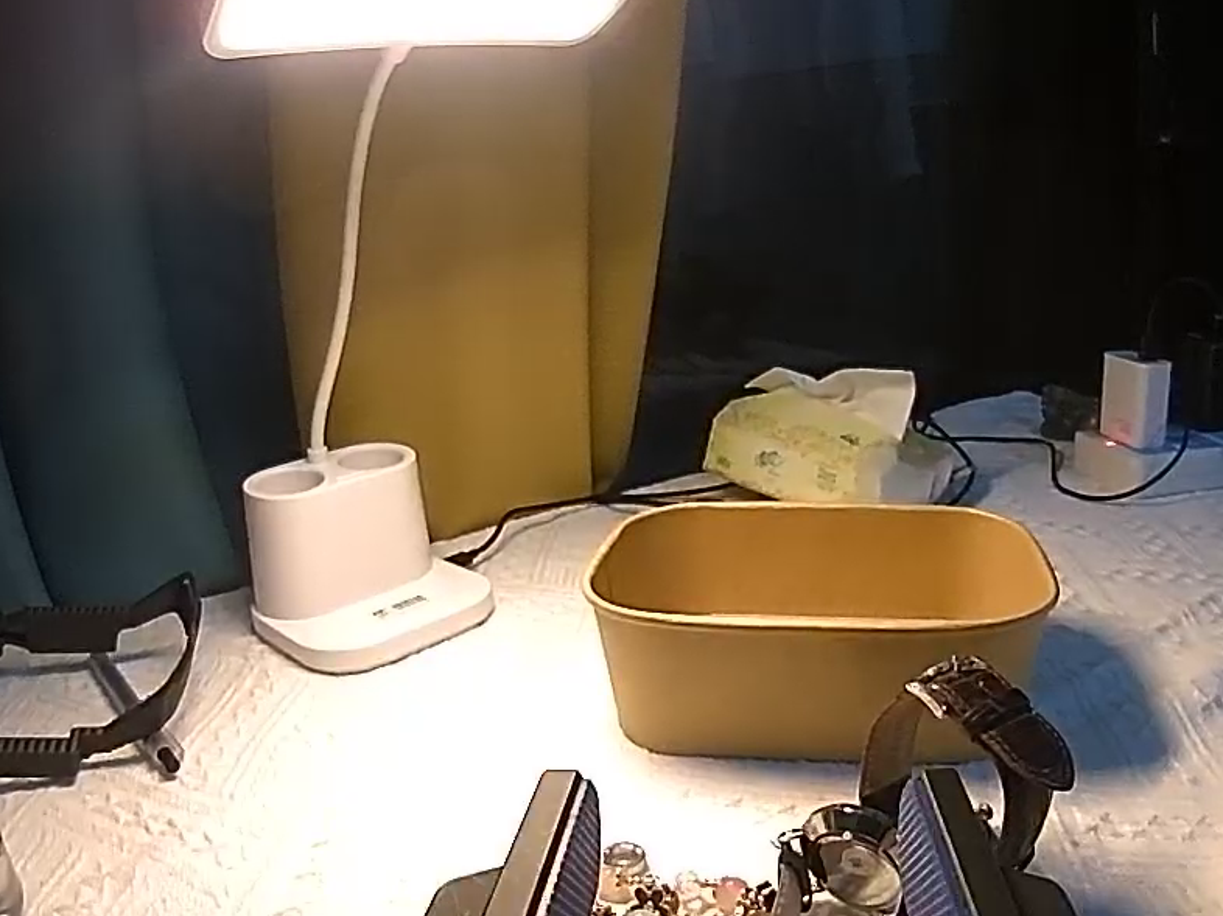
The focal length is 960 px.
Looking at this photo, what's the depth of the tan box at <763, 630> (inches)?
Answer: 11.7 inches.
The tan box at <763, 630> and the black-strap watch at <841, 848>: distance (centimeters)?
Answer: It's about 8.3 centimeters.
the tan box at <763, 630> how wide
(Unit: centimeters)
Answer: Something like 14.5 centimeters.
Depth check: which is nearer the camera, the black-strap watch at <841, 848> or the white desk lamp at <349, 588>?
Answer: The black-strap watch.
